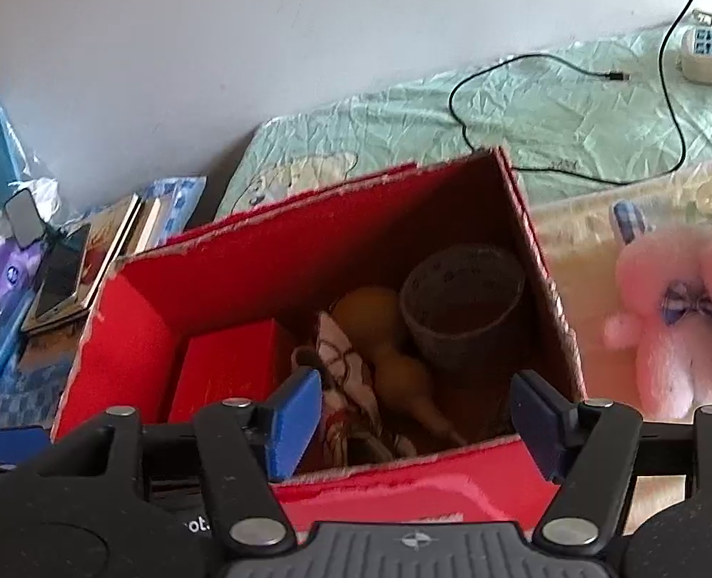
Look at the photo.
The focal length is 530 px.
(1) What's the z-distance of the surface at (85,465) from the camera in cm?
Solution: approx. 7.6 centimeters
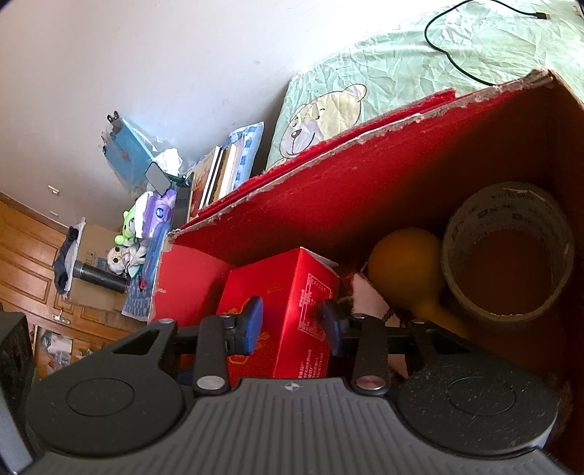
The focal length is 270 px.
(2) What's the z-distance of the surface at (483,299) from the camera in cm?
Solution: approx. 15.2 centimeters
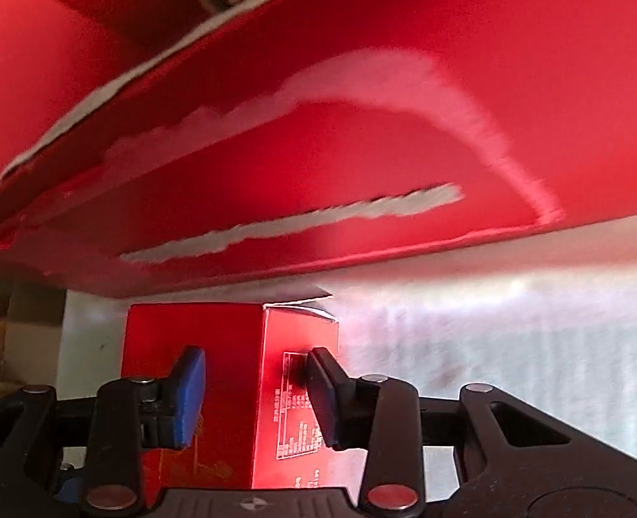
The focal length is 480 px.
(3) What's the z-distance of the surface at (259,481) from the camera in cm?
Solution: approx. 12.2 centimeters
